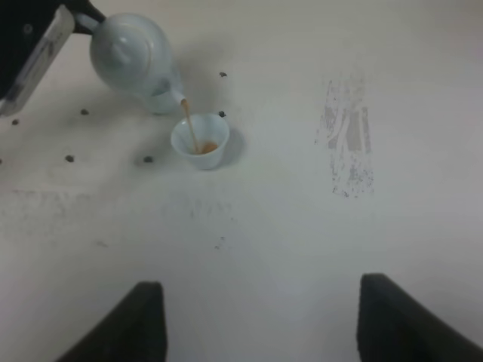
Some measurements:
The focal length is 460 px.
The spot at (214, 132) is 2.9 cm above the work surface.
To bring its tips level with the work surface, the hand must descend 25.4 cm.
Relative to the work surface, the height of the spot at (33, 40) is 19.0 cm.
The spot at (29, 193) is 0.0 cm above the work surface.
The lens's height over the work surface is 36.8 cm.
